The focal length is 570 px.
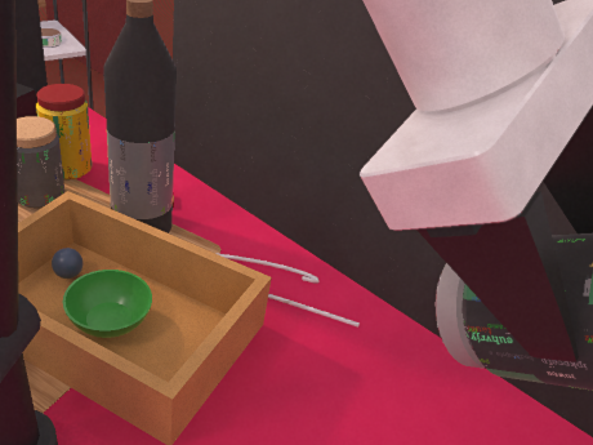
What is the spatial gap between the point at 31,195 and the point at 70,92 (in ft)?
0.555

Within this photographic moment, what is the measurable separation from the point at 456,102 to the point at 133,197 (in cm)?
57.2

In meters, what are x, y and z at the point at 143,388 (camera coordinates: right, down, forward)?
(-0.140, 0.152, 0.502)

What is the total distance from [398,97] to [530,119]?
2.506ft

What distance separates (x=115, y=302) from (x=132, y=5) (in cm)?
34.0

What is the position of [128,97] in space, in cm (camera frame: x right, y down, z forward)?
(-19.7, -14.6, 65.4)

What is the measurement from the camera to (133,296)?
2.180ft

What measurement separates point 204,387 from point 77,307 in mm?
189

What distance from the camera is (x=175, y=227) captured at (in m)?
0.817

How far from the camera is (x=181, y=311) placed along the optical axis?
26.70 inches

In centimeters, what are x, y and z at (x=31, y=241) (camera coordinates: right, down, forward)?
(-32.8, 2.3, 66.5)

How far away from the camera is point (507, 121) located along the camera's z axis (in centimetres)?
20.5

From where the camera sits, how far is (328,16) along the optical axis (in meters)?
0.987

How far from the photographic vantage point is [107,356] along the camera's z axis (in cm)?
51.4

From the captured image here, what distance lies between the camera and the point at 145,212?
29.47 inches

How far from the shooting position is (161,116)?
684 mm

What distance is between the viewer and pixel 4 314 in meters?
0.363
